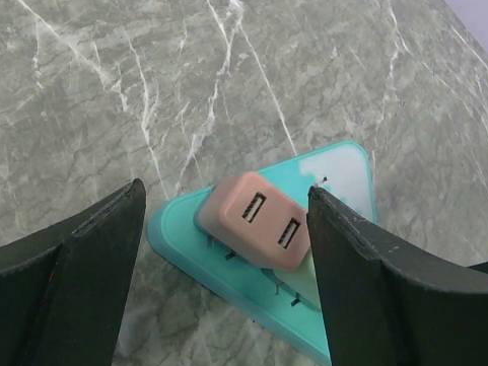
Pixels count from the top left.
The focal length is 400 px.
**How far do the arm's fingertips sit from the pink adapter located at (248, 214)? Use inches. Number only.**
0.5

